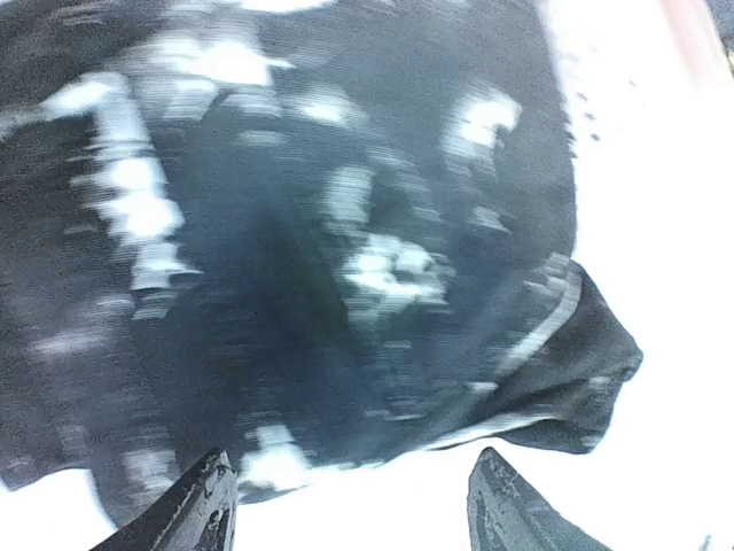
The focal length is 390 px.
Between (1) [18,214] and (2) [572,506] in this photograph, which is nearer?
(1) [18,214]

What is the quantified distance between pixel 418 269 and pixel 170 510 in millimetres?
116

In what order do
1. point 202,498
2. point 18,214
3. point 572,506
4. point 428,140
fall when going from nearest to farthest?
point 202,498, point 18,214, point 428,140, point 572,506

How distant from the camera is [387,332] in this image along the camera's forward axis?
147 millimetres

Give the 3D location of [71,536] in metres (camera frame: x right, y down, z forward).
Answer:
(-0.118, 0.110, 0.105)

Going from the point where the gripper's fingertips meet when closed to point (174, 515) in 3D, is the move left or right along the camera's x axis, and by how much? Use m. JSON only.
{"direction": "left", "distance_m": 0.035}

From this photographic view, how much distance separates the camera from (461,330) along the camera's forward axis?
155 millimetres

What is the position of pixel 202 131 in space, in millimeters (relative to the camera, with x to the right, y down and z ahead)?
(-51, -46, 118)

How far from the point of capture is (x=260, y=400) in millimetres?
134

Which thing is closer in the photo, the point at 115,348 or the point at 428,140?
the point at 115,348

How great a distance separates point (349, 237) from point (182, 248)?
59 millimetres

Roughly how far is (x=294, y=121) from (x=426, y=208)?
2.33 inches

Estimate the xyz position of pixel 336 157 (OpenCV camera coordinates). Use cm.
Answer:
(-0.7, -4.0, 13.6)

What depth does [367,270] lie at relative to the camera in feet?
0.47

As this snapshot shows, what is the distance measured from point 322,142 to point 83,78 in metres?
0.09

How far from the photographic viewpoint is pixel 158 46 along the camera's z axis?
101 mm

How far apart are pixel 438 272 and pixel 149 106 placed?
0.12 meters

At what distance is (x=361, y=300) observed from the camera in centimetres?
14.4

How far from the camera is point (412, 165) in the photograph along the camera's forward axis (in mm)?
145

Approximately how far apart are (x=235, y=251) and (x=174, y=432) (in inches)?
2.79

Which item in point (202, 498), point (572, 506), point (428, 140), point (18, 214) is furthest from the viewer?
point (572, 506)

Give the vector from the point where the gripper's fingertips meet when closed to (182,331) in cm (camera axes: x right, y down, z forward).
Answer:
(-6.0, -3.1, 3.4)

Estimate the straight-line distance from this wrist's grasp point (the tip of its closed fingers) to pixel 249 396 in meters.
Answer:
0.06

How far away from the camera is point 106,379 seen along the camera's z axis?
0.12 meters

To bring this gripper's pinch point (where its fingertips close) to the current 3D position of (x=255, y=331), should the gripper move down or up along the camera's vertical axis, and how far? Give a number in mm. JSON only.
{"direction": "up", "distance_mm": 31}

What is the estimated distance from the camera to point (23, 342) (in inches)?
4.13

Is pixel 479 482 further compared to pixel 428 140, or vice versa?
pixel 428 140
